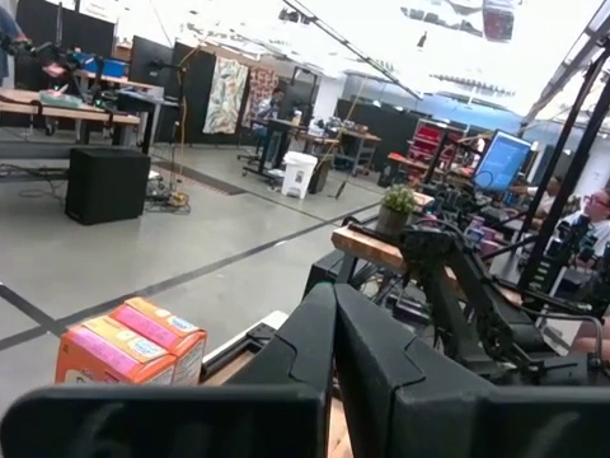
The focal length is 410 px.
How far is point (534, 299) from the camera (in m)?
1.64
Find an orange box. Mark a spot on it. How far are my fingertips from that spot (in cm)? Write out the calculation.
Where the fingertips would meet: at (336, 304), depth: about 11.0 cm
Orange box: at (167, 330), depth: about 32.2 cm
Ahead = object depth - fingertip depth = 32.2 - 11.0 = 21.2 cm
Right of the fingertips: about -11.3 cm
Down from the fingertips: about 5.7 cm
Distance = sqrt(ahead^2 + right^2 + down^2) = sqrt(21.2^2 + (-11.3)^2 + 5.7^2) = 24.7 cm
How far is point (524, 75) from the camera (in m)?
4.64
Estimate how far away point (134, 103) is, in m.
4.20
